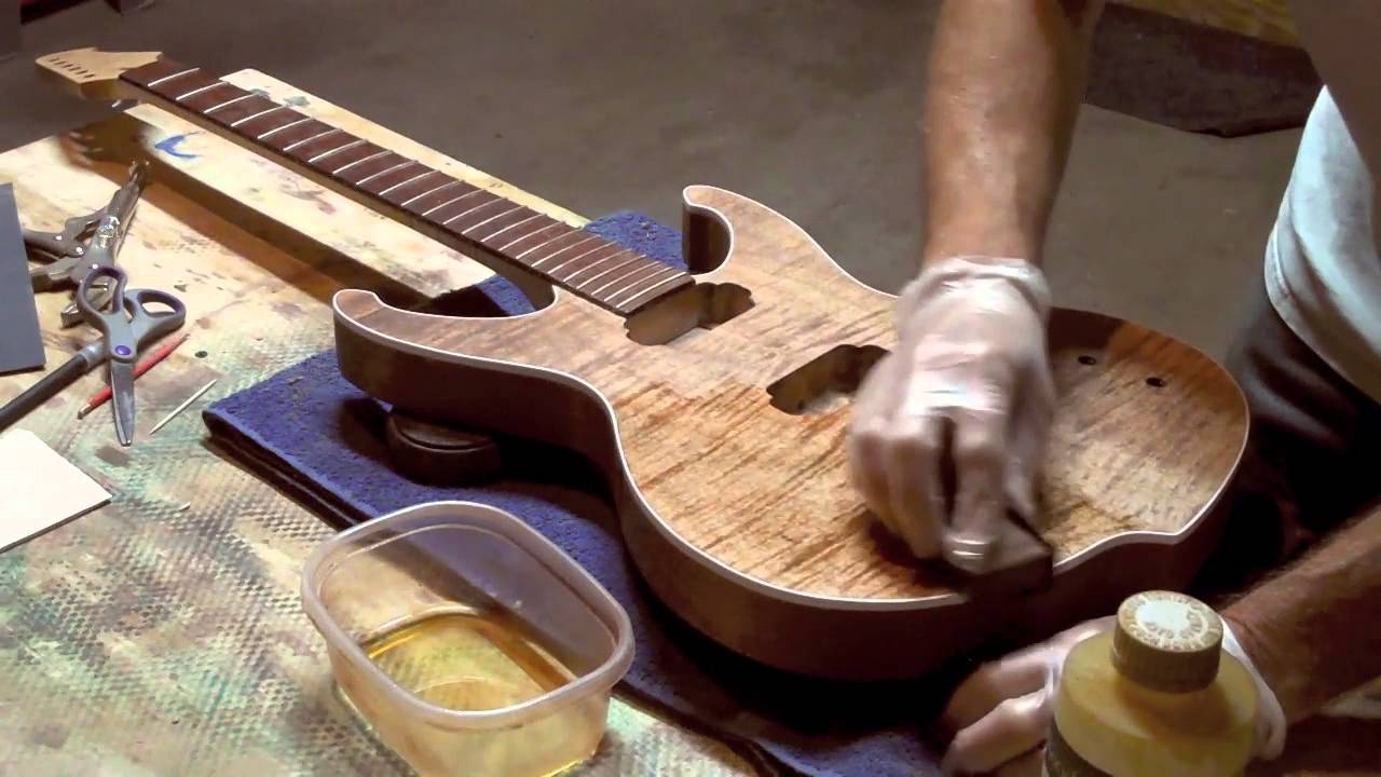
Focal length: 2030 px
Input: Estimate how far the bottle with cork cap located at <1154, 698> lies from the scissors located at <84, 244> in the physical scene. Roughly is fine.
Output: About 82 cm.
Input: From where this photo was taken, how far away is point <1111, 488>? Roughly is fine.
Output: About 101 cm.
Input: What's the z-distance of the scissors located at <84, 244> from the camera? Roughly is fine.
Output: About 131 cm.
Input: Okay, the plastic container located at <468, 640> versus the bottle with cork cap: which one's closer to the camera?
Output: The bottle with cork cap.
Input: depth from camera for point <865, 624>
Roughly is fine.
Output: About 93 cm.
